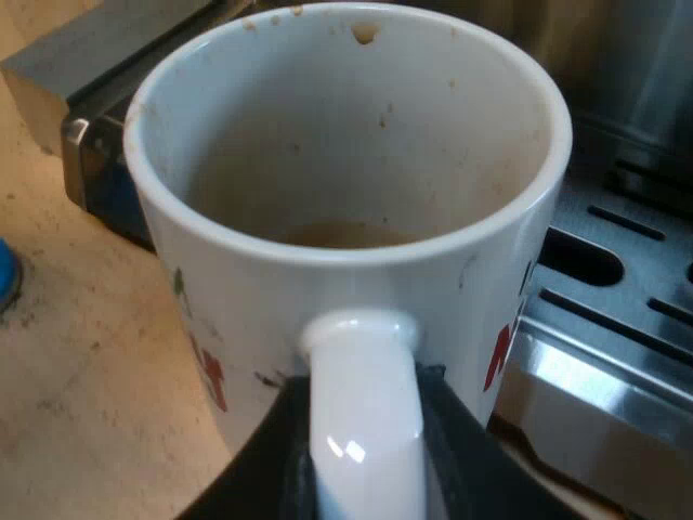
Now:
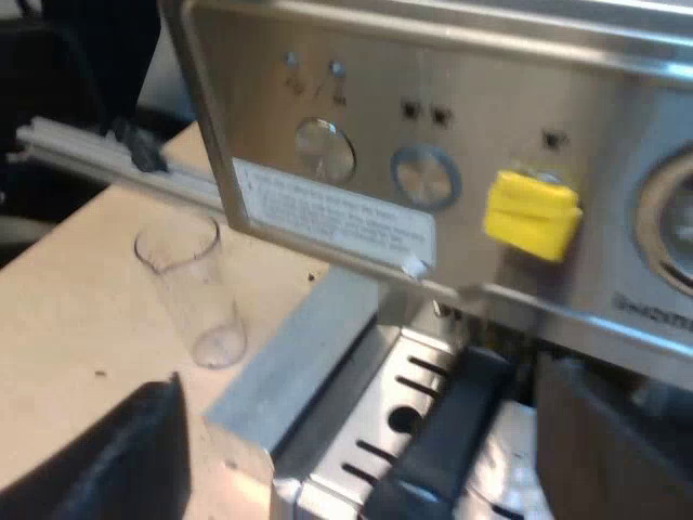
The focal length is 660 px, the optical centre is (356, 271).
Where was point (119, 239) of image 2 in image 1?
out of view
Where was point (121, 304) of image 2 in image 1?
out of view
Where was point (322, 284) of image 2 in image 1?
out of view
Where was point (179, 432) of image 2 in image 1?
on the gripper
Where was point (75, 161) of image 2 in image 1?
out of view
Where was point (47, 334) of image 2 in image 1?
out of view
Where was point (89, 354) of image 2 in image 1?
out of view
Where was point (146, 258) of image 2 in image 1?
out of view
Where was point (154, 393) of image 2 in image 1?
on the gripper
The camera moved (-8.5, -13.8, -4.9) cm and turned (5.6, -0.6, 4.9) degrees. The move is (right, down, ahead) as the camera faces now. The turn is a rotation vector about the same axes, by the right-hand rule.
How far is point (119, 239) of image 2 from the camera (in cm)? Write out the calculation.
Match in image 1: out of view, so can't triangulate
Depth ≈ 59.3 cm
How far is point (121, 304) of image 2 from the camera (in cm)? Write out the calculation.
Match in image 1: out of view, so can't triangulate
Depth ≈ 53.5 cm
